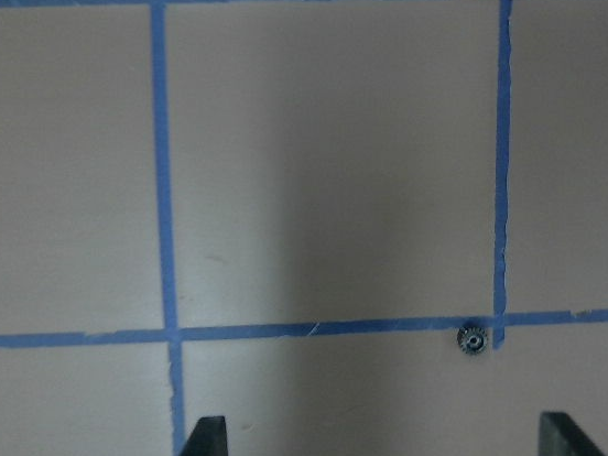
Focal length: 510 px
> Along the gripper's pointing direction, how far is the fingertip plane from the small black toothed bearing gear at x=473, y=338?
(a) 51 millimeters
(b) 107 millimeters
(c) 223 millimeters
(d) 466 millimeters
c
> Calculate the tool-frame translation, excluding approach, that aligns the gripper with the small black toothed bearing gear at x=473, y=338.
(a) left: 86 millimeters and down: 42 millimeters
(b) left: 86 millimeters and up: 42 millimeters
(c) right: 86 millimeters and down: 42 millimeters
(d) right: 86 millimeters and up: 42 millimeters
c
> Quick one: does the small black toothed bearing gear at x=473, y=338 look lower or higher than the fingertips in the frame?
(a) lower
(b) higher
b
